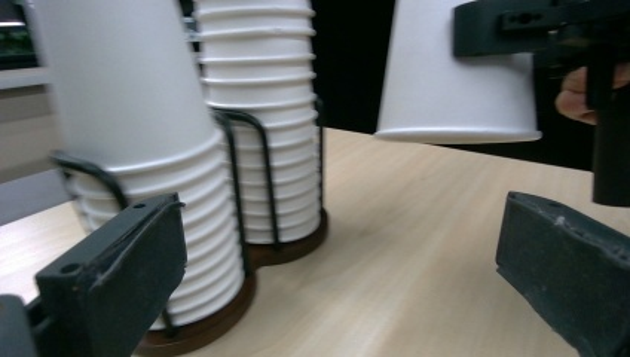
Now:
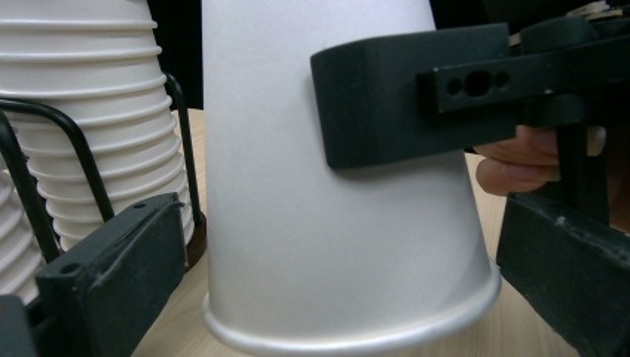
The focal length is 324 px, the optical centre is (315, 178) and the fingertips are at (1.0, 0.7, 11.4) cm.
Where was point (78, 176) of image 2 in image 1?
[260, 165]
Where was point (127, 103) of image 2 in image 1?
[292, 113]
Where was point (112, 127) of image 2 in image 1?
[282, 130]
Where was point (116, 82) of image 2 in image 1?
[288, 98]
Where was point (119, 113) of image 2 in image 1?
[287, 120]
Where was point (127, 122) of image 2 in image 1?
[290, 127]
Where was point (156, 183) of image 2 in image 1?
[303, 176]
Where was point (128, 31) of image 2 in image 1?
[298, 62]
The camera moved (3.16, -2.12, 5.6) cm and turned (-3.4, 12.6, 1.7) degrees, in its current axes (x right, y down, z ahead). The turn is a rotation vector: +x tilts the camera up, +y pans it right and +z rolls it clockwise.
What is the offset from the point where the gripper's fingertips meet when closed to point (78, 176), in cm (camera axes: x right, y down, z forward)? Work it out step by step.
Same point in image 1: (260, 165)
Lens distortion: small
Corrected for the turn = (260, 165) rotated by (3.4, -12.6, -1.7) degrees = (181, 147)
Disparity in x = 181 - 78 = 103 px
Pixels from centre = 181 - 315 = -134 px
Depth = (focal length × move right - pixels from centre × move ahead) / disparity = (324 × 3.16 - (-134) × 5.6) / 103 = (1023.84 - (-750.4)) / 103 = 1774.24 / 103 = 17.2 cm
Right of the camera ≈ -12.8 cm
Down from the camera ≈ -0.1 cm
From the fingertips = (right, down, depth) - fingertips = (-12.8, -0.1, 17.2) - (1.0, 0.7, 11.4) = (-13.8, -0.8, 5.8) cm
Would closing now pinch that exact spot? no
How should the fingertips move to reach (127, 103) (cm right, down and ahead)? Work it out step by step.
Same point in image 1: (292, 113)
Lens distortion: small
Corrected for the turn = (292, 113) rotated by (3.4, -12.6, -1.7) degrees = (215, 91)
Disparity in x = 215 - 127 = 88 px
Pixels from centre = 215 - 315 = -100 px
Depth = (focal length × move right - pixels from centre × move ahead) / disparity = (324 × 3.16 - (-100) × 5.6) / 88 = (1023.84 - (-560)) / 88 = 1583.84 / 88 = 18.0 cm
Right of the camera ≈ -10.6 cm
Down from the camera ≈ -4.2 cm
From the fingertips = (right, down, depth) - fingertips = (-10.6, -4.2, 18.0) - (1.0, 0.7, 11.4) = (-11.6, -4.9, 6.6) cm
Would closing now pinch that exact spot? no
